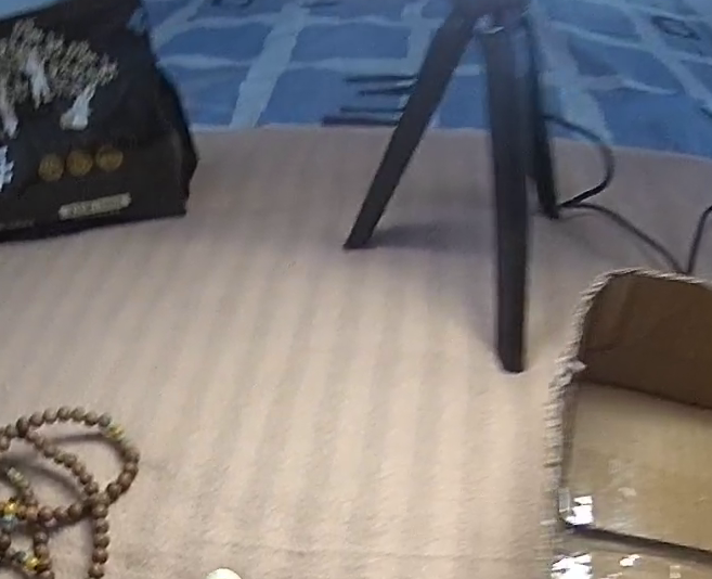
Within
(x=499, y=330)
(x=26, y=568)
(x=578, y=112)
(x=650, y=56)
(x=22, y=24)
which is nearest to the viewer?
(x=26, y=568)

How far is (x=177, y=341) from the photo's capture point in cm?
33.3

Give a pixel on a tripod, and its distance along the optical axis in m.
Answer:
(493, 100), 0.285 m

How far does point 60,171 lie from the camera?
0.389 m

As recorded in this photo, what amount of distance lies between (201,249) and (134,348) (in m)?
0.084

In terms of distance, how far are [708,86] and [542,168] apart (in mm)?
403

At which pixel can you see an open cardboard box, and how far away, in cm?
[580, 501], 24.4 cm

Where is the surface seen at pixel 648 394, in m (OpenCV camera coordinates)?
(0.136, 0.040, 0.286)

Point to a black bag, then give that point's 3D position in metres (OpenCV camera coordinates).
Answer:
(27, 132), at (-0.199, -0.109, 0.380)

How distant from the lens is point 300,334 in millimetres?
333

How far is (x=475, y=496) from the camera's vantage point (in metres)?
0.258

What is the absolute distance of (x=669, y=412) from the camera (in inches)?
10.91

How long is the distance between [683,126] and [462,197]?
272 millimetres

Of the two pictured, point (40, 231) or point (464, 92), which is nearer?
point (40, 231)

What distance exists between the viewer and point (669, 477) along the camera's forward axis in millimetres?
251

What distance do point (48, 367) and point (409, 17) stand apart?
609 mm

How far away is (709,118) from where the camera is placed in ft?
1.820

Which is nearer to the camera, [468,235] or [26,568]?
[26,568]

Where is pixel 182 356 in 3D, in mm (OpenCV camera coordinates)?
(-86, 32, 325)

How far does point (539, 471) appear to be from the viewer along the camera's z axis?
10.50 inches
